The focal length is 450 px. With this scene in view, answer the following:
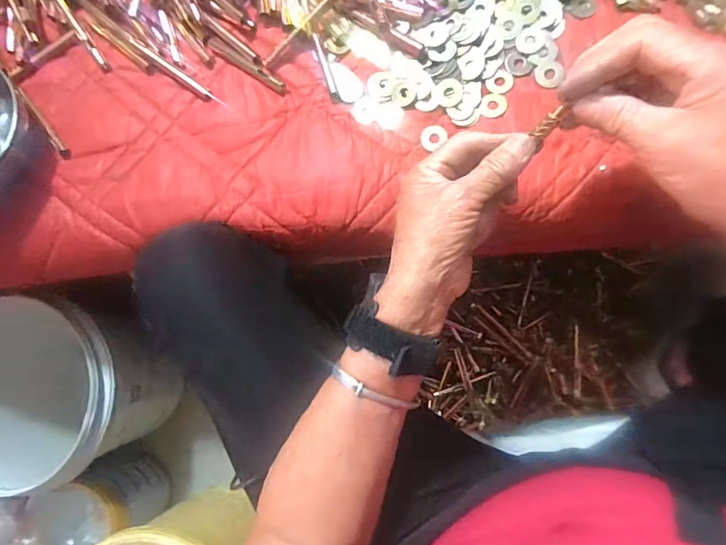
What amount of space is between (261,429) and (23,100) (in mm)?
384

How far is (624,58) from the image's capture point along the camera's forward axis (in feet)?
0.838

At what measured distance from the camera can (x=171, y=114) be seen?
41.1cm

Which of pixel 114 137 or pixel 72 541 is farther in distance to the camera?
pixel 72 541

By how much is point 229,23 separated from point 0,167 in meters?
0.242

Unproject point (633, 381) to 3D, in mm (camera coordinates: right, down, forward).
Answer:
(402, 163, 699)

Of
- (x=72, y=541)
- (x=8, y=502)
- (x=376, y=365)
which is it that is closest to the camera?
(x=376, y=365)

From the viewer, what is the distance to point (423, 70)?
38.4 cm

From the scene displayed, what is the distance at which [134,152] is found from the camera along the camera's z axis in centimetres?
40.3

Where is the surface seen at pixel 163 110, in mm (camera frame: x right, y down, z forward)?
(-189, -153, 411)

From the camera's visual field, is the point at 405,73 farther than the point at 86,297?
No

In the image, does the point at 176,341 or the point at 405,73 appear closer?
the point at 176,341

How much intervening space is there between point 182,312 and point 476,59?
31.6 cm

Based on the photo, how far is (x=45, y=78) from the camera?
0.419m

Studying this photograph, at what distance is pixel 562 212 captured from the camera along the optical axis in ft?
1.214

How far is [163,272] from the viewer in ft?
1.089

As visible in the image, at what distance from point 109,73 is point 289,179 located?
21.6cm

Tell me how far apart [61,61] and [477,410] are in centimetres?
63.6

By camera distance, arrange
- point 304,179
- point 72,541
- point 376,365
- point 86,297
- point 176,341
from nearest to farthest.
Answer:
point 376,365, point 176,341, point 304,179, point 86,297, point 72,541

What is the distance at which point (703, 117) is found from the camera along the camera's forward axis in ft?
0.793

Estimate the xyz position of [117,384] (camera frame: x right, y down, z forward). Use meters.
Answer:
(-0.347, 0.157, 0.611)

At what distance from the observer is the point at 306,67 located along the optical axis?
40.2 cm

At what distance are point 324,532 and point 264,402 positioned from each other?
5.32 inches
